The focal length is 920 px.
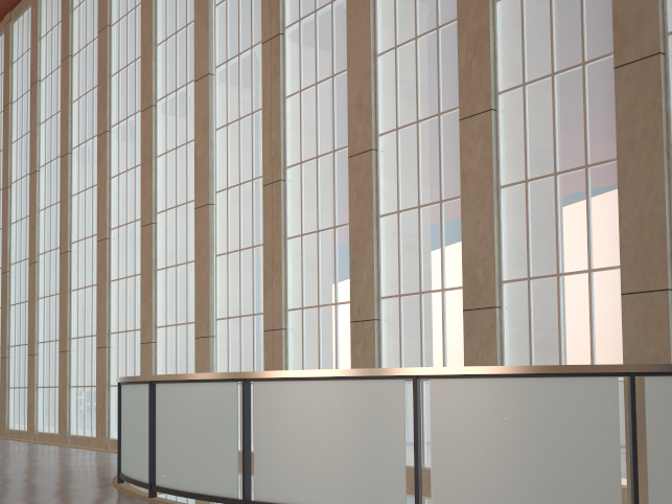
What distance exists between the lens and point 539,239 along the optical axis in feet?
51.7

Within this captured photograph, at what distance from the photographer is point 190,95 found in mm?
26038

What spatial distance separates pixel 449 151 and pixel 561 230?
3141mm

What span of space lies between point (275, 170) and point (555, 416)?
13.7 m

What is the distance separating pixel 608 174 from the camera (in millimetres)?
14799

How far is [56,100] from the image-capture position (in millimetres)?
34370

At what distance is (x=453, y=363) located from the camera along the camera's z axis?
17.1 m

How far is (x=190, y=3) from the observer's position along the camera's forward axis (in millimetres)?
26417

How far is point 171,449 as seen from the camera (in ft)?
40.7

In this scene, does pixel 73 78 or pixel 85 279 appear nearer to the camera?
pixel 85 279

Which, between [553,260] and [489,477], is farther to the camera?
[553,260]

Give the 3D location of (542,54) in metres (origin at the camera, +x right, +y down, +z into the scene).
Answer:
(3.48, -3.30, 16.10)

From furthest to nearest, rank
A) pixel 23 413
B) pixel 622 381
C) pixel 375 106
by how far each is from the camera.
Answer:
1. pixel 23 413
2. pixel 375 106
3. pixel 622 381

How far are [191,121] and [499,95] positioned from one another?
11.4 metres

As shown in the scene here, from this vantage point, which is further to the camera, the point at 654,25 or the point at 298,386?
the point at 654,25

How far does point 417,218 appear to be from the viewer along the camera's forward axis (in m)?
18.2

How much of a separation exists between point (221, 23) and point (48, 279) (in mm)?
13709

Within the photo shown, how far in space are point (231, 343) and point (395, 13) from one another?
9.09m

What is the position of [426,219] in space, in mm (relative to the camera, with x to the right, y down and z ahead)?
(1743, -621, 17999)

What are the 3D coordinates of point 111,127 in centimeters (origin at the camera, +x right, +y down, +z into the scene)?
(-729, -404, 3018)

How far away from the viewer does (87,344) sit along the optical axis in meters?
30.7

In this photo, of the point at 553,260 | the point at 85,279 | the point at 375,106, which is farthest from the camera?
the point at 85,279

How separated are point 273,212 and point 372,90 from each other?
163 inches
